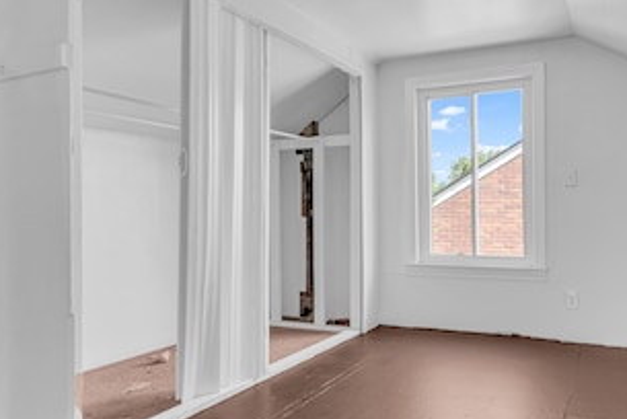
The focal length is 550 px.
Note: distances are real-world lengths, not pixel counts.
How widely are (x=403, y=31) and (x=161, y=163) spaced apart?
2.02 metres

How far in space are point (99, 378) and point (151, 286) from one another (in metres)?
0.79

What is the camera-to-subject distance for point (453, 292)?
14.5 feet

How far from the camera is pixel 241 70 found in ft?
10.2

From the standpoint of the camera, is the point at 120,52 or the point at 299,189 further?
the point at 299,189

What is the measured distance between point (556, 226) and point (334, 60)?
208 cm

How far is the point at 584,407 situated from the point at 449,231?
2.00m

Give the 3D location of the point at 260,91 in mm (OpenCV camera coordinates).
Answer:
(-295, -700, 3294)

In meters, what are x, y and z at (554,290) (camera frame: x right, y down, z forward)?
(1.84, 0.62, 4.02)

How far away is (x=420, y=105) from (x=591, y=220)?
5.40 feet

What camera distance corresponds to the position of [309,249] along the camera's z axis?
17.0 feet

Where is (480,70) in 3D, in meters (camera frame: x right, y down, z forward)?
(1.35, -1.11, 4.27)

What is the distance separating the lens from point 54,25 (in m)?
2.24

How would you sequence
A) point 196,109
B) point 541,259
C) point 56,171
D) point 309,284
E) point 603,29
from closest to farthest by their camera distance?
point 56,171 < point 196,109 < point 603,29 < point 541,259 < point 309,284

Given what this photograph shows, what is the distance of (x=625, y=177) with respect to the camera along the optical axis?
376 centimetres

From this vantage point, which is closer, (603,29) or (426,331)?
(603,29)

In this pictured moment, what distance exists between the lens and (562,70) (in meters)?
3.97

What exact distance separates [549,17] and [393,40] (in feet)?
3.69

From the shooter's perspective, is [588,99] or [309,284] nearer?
[588,99]

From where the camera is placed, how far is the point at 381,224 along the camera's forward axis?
4729 mm

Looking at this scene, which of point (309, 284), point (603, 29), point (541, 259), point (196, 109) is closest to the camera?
point (196, 109)

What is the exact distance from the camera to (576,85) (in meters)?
3.92

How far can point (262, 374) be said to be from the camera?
3317 mm
